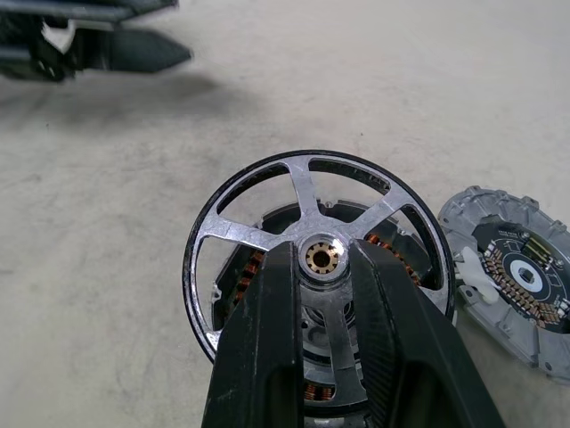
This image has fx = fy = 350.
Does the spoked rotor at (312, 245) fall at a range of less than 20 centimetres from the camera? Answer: Yes.
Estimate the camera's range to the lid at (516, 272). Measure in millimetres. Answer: 143 millimetres.
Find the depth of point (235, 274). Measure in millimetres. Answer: 115 millimetres.
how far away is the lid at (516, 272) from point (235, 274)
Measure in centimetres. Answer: 11.6 centimetres.
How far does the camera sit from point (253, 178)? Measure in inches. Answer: 4.5 inches.
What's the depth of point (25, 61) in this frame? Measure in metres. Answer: 0.166 metres.
